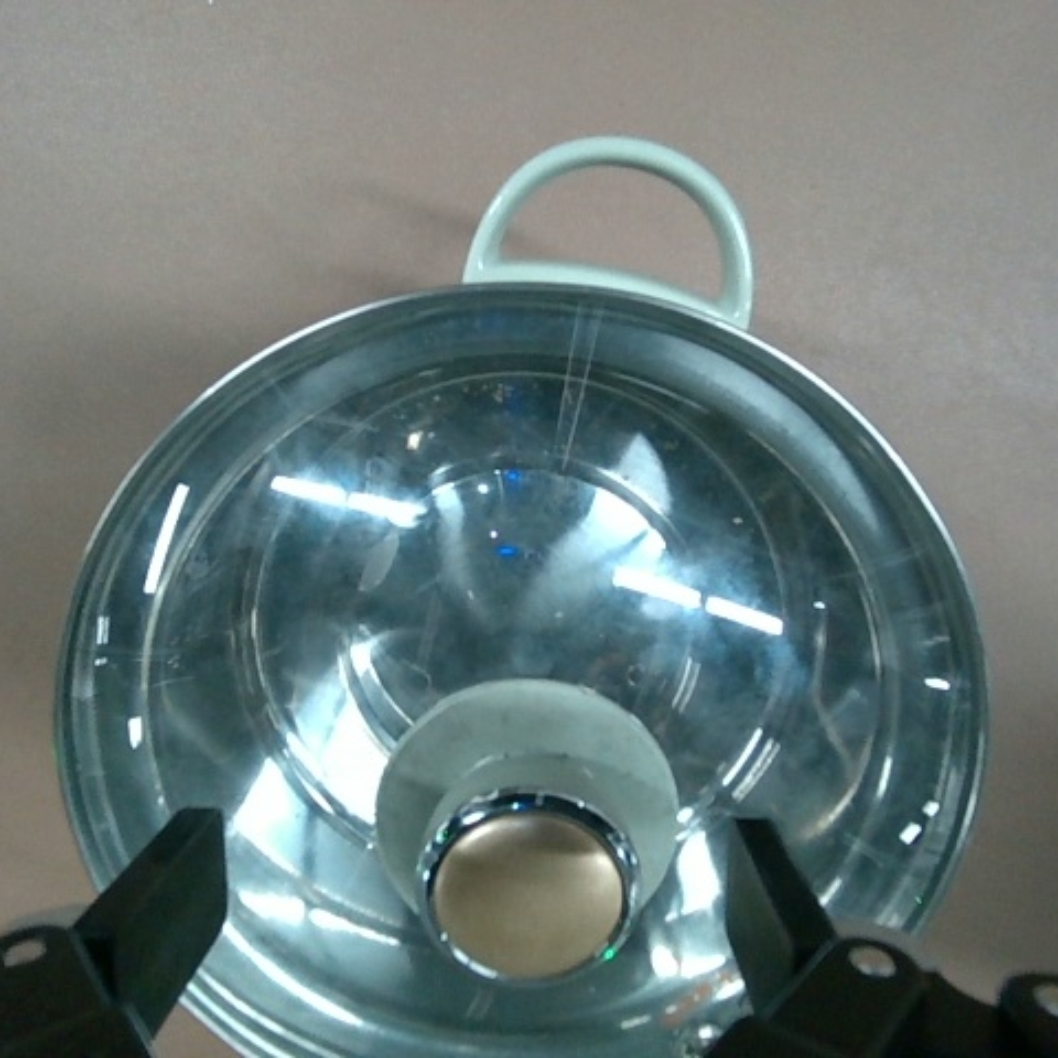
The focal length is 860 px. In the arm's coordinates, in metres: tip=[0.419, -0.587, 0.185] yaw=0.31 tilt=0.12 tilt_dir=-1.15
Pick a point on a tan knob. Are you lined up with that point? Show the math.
Tan knob: pixel (527, 887)
Spot straight below the gripper: (477, 861)
Offset right in the picture ≈ 0.009 m
Offset up in the picture ≈ 0.000 m
Picture right, in the arm's axes = (cos(yaw), sin(yaw)) = (cos(0.31), sin(0.31)) = (0.952, 0.305)
Picture up, in the arm's axes = (-sin(yaw), cos(yaw)) = (-0.305, 0.952)
Move = offset right * picture right + offset up * picture up = 0.009 * (0.952, 0.305) + 0.000 * (-0.305, 0.952) = (0.009, 0.003) m
Goal = tip + move = (0.419, -0.587) + (0.009, 0.003) = (0.428, -0.584) m
Length of the move = sqrt(0.009^2 + 0.003^2) = 0.009 m
Lined up (within 0.02 m)? 0.009 < 0.02, so yes
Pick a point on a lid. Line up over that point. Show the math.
Lid: pixel (424, 494)
Spot straight below the gripper: (477, 861)
Offset right in the picture ≈ -0.019 m
Offset up in the picture ≈ 0.054 m
Picture right, in the arm's axes = (cos(yaw), sin(yaw)) = (cos(0.31), sin(0.31)) = (0.952, 0.305)
Picture up, in the arm's axes = (-sin(yaw), cos(yaw)) = (-0.305, 0.952)
Move = offset right * picture right + offset up * picture up = -0.019 * (0.952, 0.305) + 0.054 * (-0.305, 0.952) = (-0.035, 0.046) m
Goal = tip + move = (0.419, -0.587) + (-0.035, 0.046) = (0.384, -0.541) m
Length of the move = sqrt((-0.035)^2 + 0.046^2) = 0.058 m
Lined up before moving (within 0.02 m)? 0.058 >= 0.02, so no
